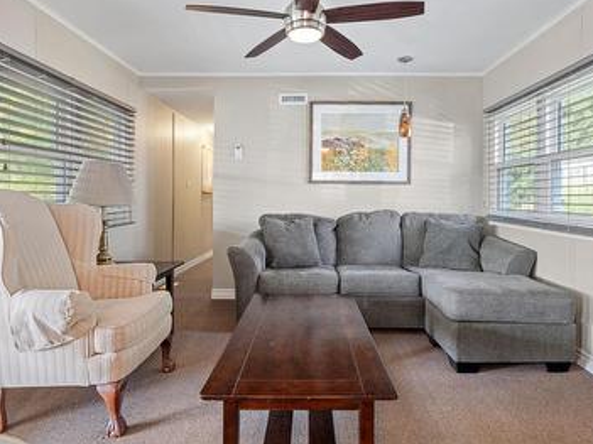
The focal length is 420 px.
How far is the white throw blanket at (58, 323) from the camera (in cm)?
176.9
